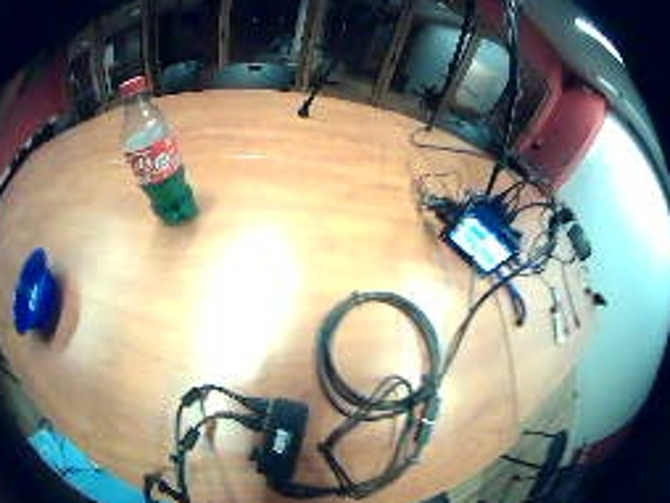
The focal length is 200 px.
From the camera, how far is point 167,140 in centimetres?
19.1

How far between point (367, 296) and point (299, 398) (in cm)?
15.9

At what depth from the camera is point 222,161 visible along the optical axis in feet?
1.405

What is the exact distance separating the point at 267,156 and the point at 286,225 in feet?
0.827

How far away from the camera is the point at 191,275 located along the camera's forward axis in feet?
0.801

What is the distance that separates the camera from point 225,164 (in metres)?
0.421

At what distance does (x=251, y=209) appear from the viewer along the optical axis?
33.9 cm

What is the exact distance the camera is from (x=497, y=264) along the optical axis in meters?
0.318

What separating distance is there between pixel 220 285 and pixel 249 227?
11.2 centimetres

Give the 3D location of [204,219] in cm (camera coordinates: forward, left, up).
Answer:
(31.1, 23.3, 5.9)

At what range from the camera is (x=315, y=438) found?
0.541 feet

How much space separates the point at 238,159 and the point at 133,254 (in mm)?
330

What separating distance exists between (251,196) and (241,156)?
0.180 m

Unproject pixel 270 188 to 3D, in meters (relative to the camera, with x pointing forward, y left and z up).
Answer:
(0.383, 0.130, 0.131)

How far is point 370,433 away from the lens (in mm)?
175

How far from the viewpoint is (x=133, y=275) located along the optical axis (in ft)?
0.723

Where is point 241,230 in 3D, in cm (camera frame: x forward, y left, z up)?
(30.6, 15.4, 3.6)

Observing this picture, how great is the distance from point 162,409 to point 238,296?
180 mm
